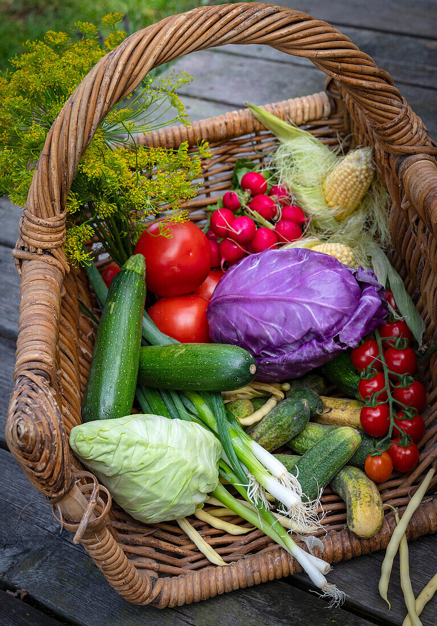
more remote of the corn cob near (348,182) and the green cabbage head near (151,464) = the corn cob
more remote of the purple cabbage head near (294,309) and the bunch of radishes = the bunch of radishes
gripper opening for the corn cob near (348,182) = 5 centimeters
